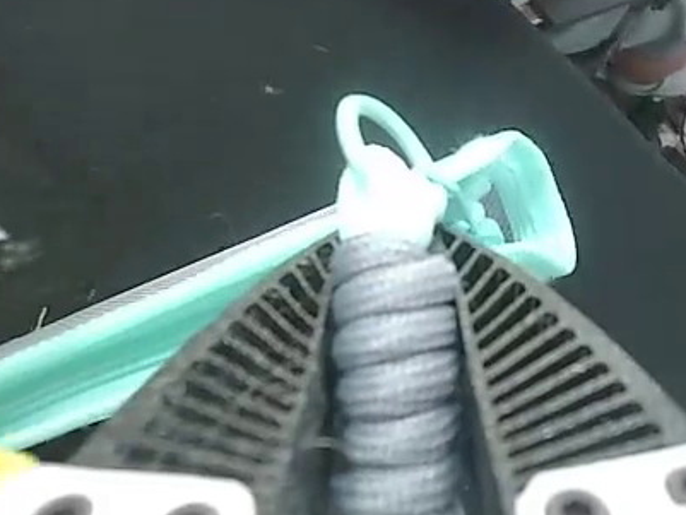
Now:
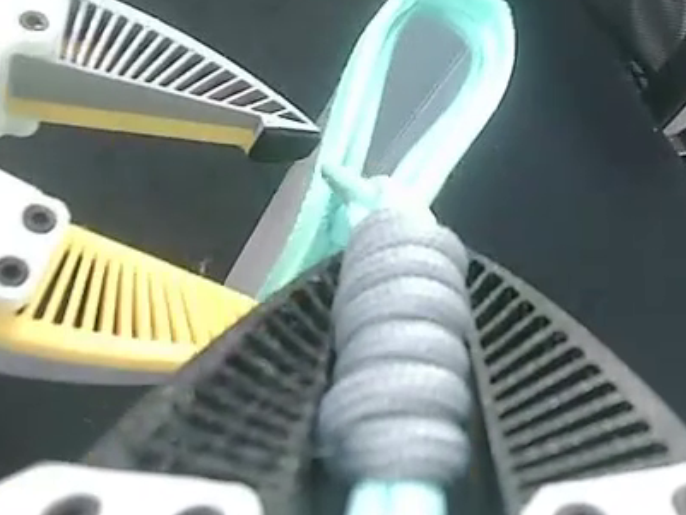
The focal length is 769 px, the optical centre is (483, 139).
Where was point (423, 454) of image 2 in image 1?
moved
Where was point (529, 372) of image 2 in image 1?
on the gripper
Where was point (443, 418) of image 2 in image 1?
moved
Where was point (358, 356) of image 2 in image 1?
moved
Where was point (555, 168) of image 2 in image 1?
[390, 59]
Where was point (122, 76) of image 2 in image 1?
out of view
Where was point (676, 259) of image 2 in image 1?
[543, 129]
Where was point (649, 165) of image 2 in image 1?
[495, 35]
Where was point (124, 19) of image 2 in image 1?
out of view
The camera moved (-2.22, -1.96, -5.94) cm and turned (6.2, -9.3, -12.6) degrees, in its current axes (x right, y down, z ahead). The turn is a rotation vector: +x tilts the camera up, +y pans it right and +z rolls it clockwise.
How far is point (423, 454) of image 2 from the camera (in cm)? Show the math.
Match in image 1: it moved, so can't triangulate
Depth ≈ 9.0 cm
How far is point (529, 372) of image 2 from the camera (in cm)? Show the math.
Match in image 1: it moves with the camera, so can't triangulate
Depth ≈ 9.8 cm
